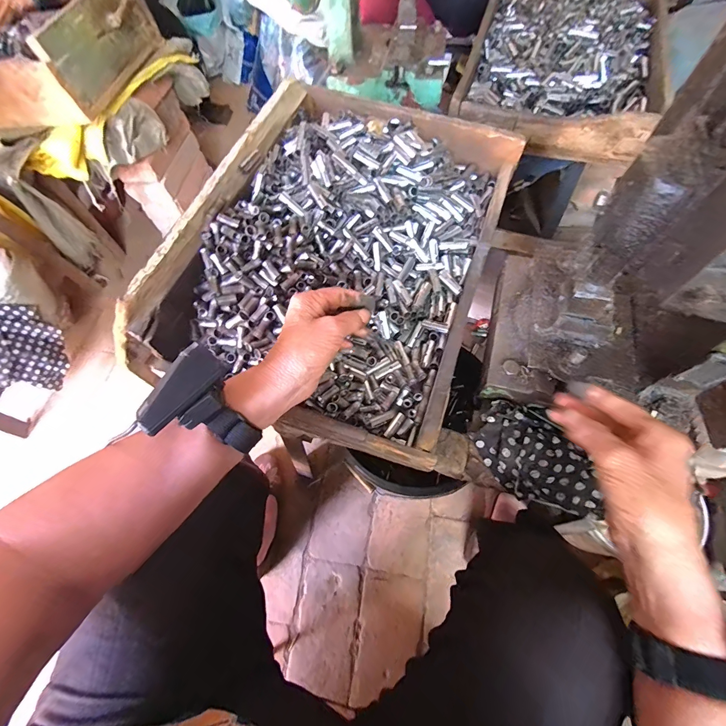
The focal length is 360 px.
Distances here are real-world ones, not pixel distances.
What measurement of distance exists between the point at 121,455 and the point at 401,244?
40.2cm

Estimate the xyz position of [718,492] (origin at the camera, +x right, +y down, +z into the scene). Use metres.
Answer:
(0.691, 0.251, 0.697)

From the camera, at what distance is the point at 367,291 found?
0.47m

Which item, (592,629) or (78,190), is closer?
(592,629)

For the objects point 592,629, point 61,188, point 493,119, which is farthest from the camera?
point 61,188

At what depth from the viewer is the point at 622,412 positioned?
0.977 feet

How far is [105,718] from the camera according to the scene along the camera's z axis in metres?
0.28

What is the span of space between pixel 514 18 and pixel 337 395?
0.85m

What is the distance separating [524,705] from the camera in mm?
278

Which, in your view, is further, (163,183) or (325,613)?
(163,183)

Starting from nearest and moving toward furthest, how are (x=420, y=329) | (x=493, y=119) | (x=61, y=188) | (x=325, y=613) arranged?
(x=420, y=329)
(x=493, y=119)
(x=325, y=613)
(x=61, y=188)

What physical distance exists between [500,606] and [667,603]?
0.460 ft

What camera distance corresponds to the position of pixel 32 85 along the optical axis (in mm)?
646

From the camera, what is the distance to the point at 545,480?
0.39m

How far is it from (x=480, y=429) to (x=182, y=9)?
176.8cm

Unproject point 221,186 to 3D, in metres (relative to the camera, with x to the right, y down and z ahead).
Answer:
(-0.178, -0.221, 0.451)

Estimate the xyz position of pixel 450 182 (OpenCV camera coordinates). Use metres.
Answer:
(0.130, -0.266, 0.530)

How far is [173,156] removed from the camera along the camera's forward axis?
95.6cm

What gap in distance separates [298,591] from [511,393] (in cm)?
57.5

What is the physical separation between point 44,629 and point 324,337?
268 millimetres

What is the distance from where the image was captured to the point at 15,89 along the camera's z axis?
64.4cm

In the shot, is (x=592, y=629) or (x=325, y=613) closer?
(x=592, y=629)

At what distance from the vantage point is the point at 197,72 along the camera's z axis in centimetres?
89.0
